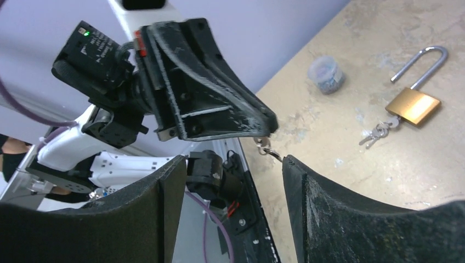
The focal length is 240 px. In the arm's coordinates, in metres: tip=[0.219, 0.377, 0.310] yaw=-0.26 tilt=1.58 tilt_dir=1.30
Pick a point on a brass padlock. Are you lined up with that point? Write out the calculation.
Brass padlock: at (414, 105)
Where the gripper would land if it went straight down: (391, 247)
Error right in the picture ≈ 0.107 m
Error up in the picture ≈ 0.176 m
Picture right, in the arm's axes = (cos(yaw), sin(yaw)) = (cos(-0.26), sin(-0.26)) = (0.966, -0.257)
Picture up, in the arm's axes = (-sin(yaw), cos(yaw)) = (0.257, 0.966)
Move = error right × picture right + error up × picture up = 0.107 × (0.966, -0.257) + 0.176 × (0.257, 0.966) = (0.149, 0.143) m
Goal = tip + move = (0.219, 0.377) + (0.149, 0.143) = (0.368, 0.520) m
Length of the move = √(0.149² + 0.143²) = 0.207 m
Lined up (within 0.02 m)? 0.207 ≥ 0.02, so no
